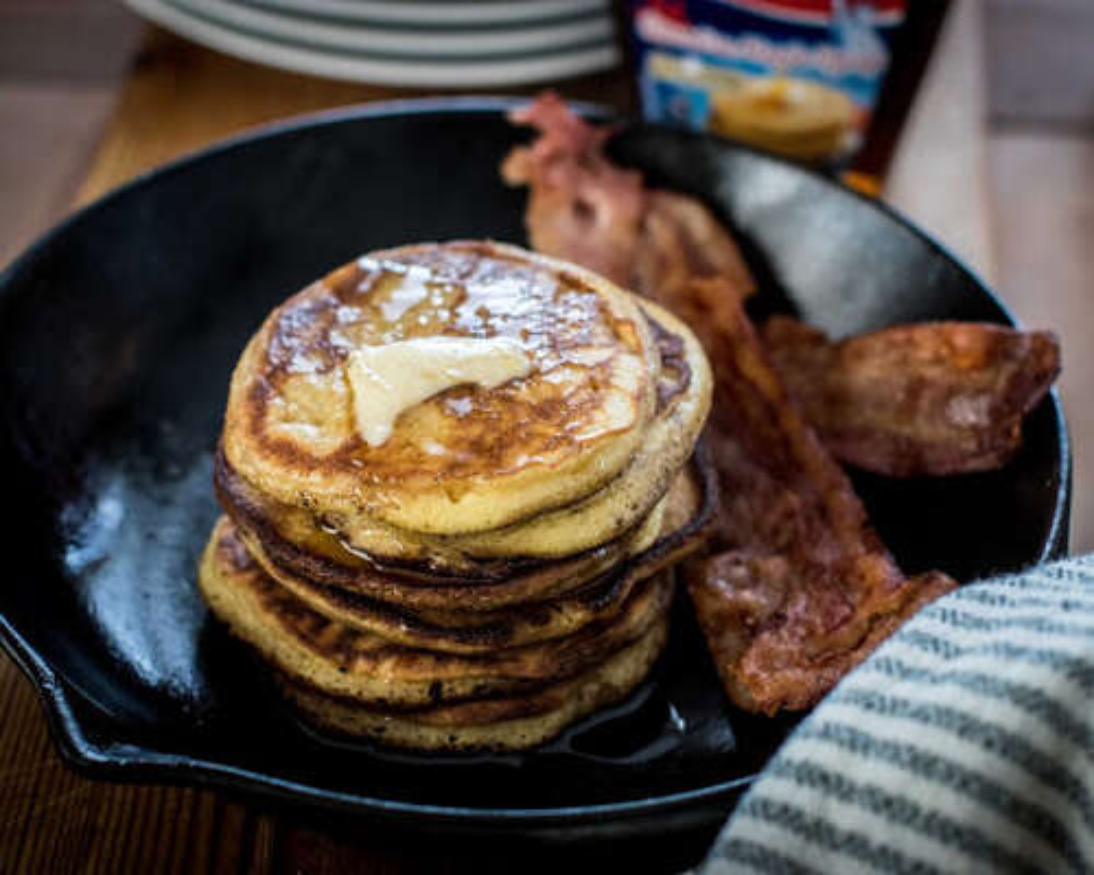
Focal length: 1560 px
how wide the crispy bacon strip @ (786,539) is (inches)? 1.8 inches
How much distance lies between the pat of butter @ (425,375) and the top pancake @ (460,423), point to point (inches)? Roughly 0.5 inches.
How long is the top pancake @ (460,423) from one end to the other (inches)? It's 3.8 inches long.
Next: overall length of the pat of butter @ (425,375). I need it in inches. I'd guess 1.5 inches.
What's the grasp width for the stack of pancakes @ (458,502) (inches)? My estimate is 4.6 inches.
